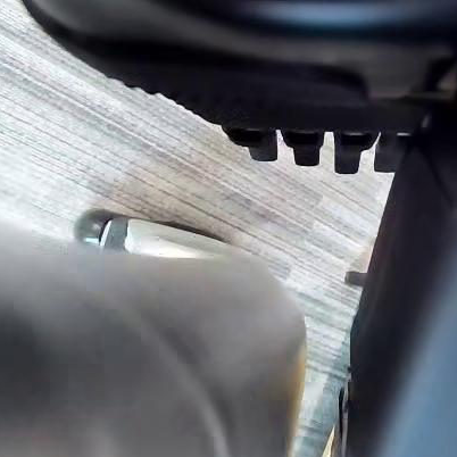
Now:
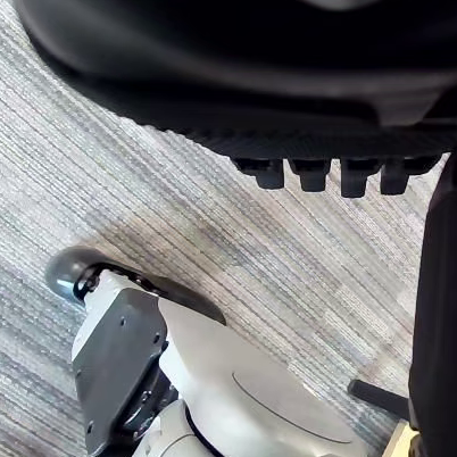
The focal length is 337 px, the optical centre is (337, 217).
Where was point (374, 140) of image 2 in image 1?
on the gripper
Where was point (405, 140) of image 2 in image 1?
on the gripper
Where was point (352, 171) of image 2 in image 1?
on the gripper
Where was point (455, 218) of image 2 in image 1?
on the gripper
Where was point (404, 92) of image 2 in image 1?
on the gripper
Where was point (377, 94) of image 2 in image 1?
on the gripper
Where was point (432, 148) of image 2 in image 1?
on the gripper
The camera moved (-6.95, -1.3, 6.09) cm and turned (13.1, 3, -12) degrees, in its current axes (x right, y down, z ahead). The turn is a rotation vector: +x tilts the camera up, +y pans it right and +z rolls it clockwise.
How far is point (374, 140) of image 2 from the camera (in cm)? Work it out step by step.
Match in image 1: it moves with the camera, so can't triangulate
Depth by eye ≈ 6.2 cm
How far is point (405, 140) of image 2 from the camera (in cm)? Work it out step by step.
Match in image 1: it moves with the camera, so can't triangulate
Depth by eye ≈ 6.1 cm
